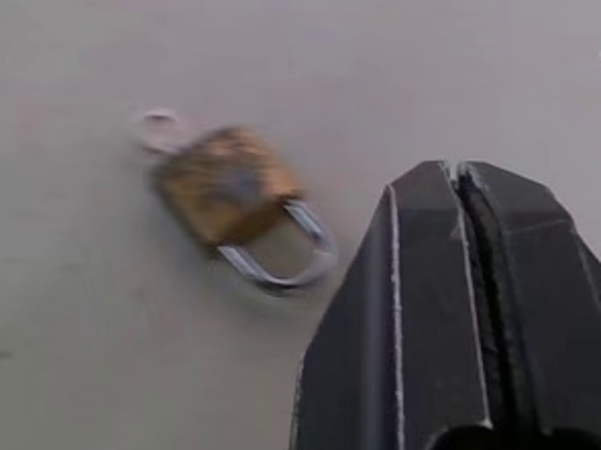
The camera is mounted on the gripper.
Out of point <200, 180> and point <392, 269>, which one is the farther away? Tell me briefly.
Point <200, 180> is the farther one.
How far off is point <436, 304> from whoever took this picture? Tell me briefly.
It's 67 millimetres away.
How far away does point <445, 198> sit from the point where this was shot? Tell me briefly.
I'd estimate 81 millimetres.
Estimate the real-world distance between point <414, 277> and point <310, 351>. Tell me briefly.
About 11 millimetres.
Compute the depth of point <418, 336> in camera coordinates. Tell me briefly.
Its depth is about 65 millimetres.
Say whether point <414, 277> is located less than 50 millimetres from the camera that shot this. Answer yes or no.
no
